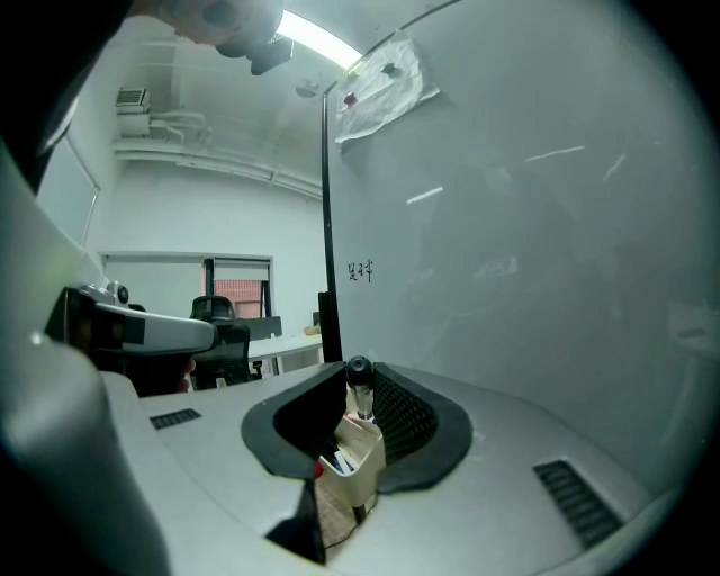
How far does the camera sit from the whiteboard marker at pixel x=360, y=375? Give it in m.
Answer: 0.096 meters
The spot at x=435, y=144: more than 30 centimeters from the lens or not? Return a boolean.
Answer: false
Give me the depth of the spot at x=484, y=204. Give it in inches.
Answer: 5.0 inches
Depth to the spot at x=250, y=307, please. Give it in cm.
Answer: 205.4 centimeters
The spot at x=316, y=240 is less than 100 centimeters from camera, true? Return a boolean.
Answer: false
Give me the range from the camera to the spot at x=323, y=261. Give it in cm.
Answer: 271.0 centimeters
